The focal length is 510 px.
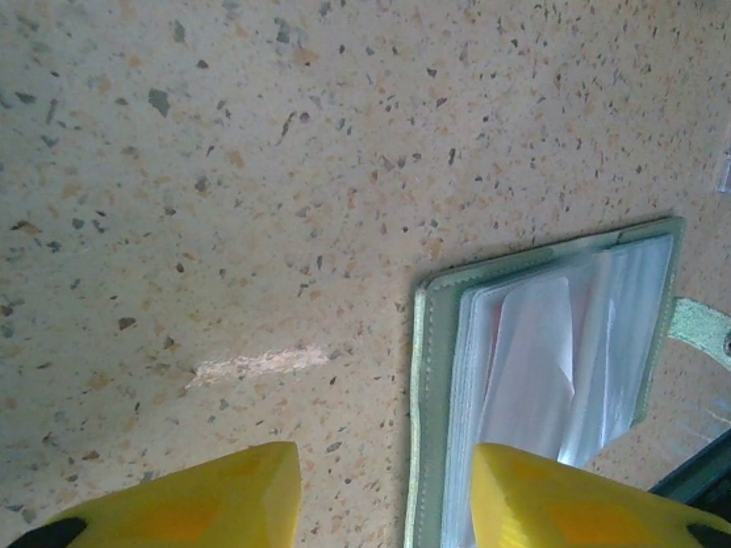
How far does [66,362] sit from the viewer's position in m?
0.090

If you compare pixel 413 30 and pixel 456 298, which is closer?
pixel 413 30

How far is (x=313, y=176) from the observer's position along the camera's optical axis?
4.35 inches

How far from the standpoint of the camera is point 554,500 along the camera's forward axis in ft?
0.222

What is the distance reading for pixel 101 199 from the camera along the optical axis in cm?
8.7

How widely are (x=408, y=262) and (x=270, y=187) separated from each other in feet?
0.147

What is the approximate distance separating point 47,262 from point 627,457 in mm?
289

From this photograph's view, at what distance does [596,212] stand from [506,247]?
49 mm

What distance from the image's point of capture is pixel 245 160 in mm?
100

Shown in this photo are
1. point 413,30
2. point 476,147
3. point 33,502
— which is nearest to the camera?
point 33,502

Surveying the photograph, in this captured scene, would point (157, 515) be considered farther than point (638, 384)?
No

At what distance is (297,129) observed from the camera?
10.5 cm

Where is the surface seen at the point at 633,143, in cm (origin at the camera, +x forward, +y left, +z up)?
(18.7, -9.9, 4.8)

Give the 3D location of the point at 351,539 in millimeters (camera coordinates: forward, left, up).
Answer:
(150, 4, -79)

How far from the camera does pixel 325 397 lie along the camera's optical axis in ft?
0.423

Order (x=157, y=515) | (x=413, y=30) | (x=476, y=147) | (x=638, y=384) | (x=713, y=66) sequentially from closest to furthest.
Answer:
1. (x=157, y=515)
2. (x=413, y=30)
3. (x=476, y=147)
4. (x=713, y=66)
5. (x=638, y=384)

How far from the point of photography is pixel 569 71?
15.3cm

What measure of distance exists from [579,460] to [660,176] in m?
0.123

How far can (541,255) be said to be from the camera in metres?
0.165

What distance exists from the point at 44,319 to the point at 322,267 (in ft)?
0.181

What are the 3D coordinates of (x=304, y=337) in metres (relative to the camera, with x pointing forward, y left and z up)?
(0.120, 0.014, -0.015)

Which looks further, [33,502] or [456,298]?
[456,298]

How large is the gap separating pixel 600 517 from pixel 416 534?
0.108 m
